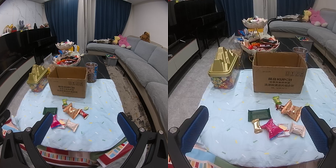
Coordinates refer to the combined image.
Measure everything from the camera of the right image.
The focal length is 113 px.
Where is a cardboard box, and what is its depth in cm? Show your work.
Position in the image: (279, 73)
Edge pixels: (252, 72), (306, 73)
Span in the image = sqrt((306 - 252)^2 + (73 - 72)^2) = 54 px
Physical span: about 22.8 cm
Depth = focal length * physical span / span in the image = 113 * 22.8 / 54 = 47.7 cm
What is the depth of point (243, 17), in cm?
252.1
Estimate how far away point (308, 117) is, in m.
0.088
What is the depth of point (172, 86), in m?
1.164
